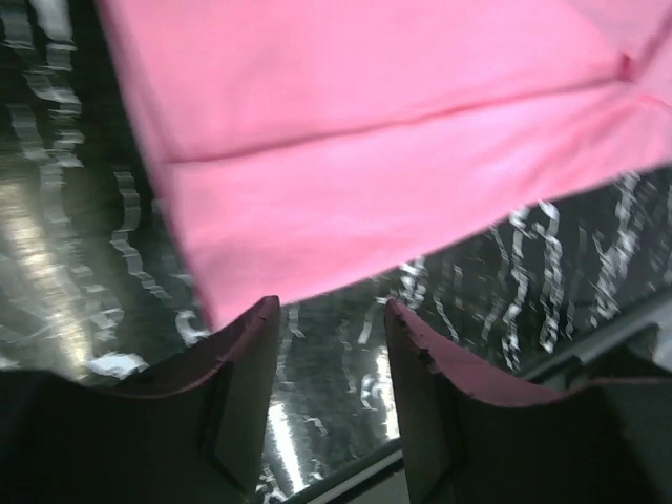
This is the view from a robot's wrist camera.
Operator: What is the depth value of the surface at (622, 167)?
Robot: 40.4 cm.
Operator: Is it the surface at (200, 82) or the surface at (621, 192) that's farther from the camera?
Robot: The surface at (621, 192).
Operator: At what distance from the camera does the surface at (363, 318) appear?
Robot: 32.2 cm.
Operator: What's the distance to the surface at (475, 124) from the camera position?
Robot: 31.0 cm.
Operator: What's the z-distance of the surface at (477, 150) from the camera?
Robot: 32.0 cm.
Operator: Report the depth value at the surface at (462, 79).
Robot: 29.4 cm.
